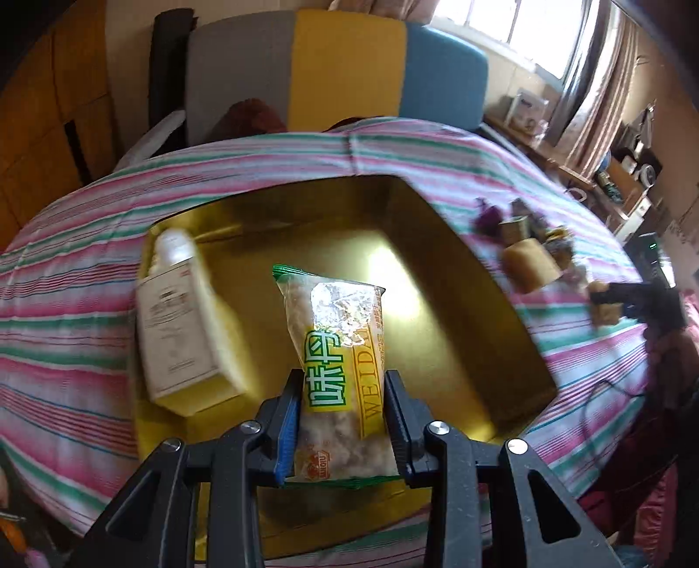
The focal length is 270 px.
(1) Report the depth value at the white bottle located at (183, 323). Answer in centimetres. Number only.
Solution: 14.6
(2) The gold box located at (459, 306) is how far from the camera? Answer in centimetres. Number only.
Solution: 24.0
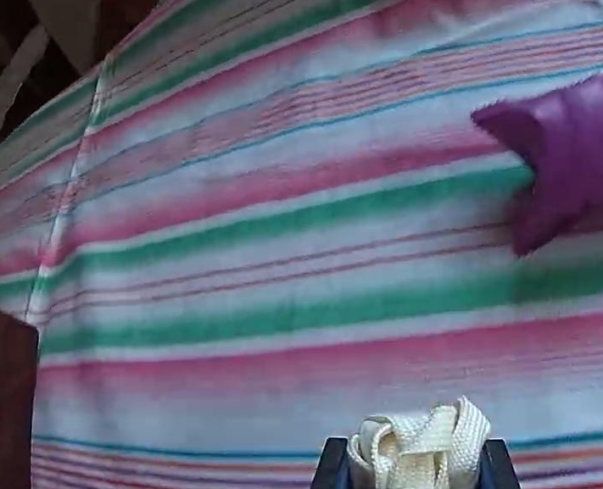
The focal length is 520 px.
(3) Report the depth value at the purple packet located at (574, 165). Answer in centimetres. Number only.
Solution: 13.8
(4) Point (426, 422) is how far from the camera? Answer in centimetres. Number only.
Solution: 10.7
